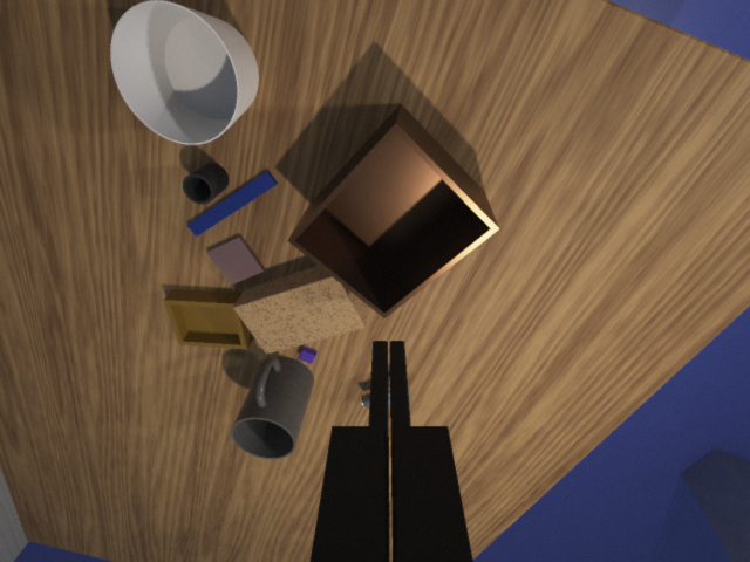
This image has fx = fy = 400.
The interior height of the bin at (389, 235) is 8 cm.
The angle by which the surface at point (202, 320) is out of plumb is 90 deg.
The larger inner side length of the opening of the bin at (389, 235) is 13 cm.
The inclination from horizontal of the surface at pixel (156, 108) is 83 deg.
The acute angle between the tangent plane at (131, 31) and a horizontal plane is 84 deg.
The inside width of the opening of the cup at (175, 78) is 10 cm.
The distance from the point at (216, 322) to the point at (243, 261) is 11 cm.
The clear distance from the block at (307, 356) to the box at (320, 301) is 3 cm.
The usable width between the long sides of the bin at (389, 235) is 11 cm.
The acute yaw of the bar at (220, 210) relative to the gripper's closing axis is 31 deg.
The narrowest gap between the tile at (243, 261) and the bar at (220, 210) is 2 cm.
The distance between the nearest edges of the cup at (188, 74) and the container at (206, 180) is 4 cm.
